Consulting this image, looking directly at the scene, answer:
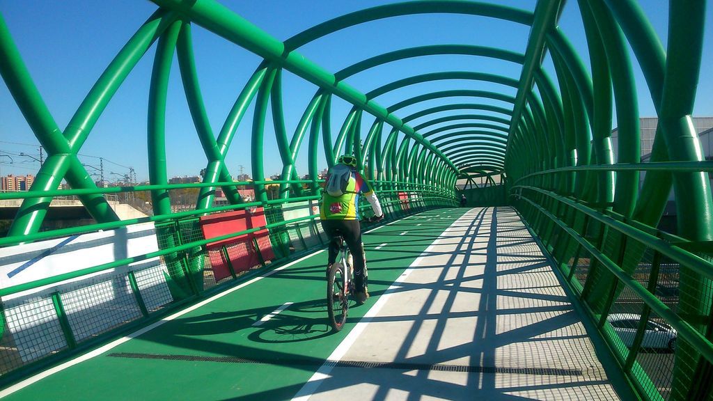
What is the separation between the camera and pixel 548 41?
9.38m

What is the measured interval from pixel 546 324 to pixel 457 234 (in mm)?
8979

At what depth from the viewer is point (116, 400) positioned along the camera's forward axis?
12.8 ft

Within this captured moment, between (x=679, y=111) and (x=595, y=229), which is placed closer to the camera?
(x=679, y=111)

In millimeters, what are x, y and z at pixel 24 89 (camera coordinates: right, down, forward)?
(-3745, -1254, 5949)

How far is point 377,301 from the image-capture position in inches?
255

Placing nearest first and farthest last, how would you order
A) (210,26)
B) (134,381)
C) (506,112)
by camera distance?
1. (134,381)
2. (210,26)
3. (506,112)

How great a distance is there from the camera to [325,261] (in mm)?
9945

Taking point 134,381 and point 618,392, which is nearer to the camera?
point 618,392

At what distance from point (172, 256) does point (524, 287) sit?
464cm

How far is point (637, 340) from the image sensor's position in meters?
3.51

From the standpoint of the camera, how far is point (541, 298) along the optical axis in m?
6.19

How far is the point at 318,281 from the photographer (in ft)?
26.2

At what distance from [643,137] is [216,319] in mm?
31453

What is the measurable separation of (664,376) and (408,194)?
25659mm

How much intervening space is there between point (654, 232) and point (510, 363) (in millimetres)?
1495

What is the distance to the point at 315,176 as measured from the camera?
49.5 feet

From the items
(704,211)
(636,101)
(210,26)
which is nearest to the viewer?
(704,211)

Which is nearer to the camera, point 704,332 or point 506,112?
point 704,332

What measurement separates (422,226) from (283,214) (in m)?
7.64

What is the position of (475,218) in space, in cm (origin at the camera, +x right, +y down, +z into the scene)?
(482, 75, 2128)

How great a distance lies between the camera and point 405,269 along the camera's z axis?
8.60m

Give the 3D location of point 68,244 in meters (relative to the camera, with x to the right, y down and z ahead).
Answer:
(-2.92, 0.44, 5.35)
